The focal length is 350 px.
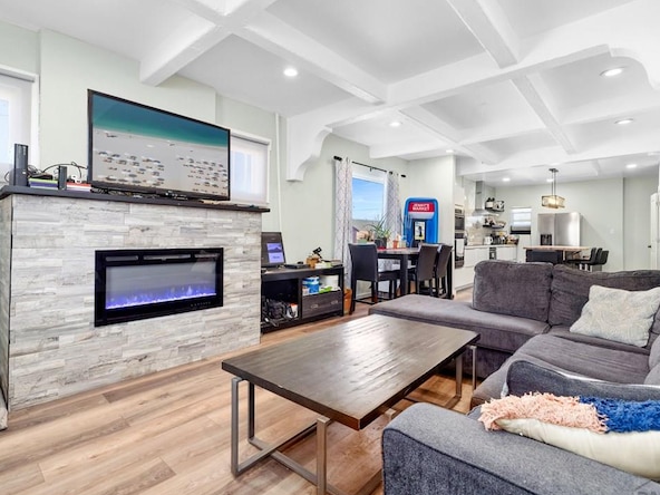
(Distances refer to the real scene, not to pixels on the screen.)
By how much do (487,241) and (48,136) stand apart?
898 cm

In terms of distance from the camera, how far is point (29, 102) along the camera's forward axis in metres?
2.55

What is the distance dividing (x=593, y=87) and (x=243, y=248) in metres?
3.87

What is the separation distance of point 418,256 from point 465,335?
2.93 meters

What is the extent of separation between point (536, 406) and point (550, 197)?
7771 millimetres

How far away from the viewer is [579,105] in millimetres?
4043

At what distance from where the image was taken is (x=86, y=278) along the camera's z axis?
7.84 ft

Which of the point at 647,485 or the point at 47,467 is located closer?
the point at 647,485

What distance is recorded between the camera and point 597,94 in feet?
12.3

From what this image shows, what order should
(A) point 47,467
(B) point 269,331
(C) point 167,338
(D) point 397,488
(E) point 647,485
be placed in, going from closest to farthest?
(E) point 647,485 < (D) point 397,488 < (A) point 47,467 < (C) point 167,338 < (B) point 269,331

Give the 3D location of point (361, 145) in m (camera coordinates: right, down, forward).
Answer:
(0.52, -1.70, 5.78)

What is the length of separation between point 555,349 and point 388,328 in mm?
951

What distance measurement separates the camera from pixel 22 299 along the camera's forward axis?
2.13 m

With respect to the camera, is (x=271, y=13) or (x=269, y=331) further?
(x=269, y=331)

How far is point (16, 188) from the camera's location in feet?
6.75

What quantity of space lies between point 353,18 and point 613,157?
5046 millimetres

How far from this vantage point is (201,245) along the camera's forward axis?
302cm

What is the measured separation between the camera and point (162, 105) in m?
3.16

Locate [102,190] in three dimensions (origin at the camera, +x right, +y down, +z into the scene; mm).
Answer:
(-1706, -431, 2566)

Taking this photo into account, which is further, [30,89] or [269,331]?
[269,331]

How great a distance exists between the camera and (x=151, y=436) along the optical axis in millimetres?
1857

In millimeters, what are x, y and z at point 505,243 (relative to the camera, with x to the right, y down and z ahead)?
(4591, -111, 9295)

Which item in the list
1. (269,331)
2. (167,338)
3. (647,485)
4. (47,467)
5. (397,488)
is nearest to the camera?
(647,485)
